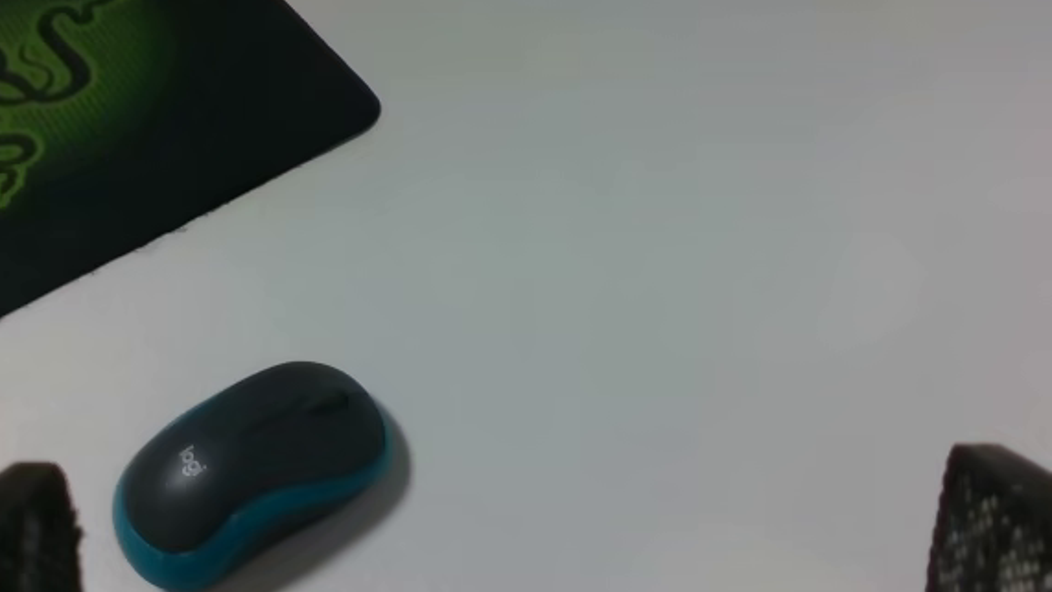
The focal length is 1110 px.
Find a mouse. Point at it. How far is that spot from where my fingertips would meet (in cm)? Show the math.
Where the fingertips would meet: pixel (502, 541), depth ≈ 12.0 cm
Mouse: pixel (292, 441), depth ≈ 37.9 cm
Forward = object depth − fingertip depth = 37.9 − 12.0 = 25.9 cm
Right of the fingertips ≈ -6.2 cm
Down from the fingertips ≈ 3.3 cm
Straight-line distance = √(forward² + right² + down²) = √(25.9² + (-6.2)² + 3.3²) = 26.8 cm
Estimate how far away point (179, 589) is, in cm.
37.0
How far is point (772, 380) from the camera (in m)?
0.417
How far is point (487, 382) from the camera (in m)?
0.426
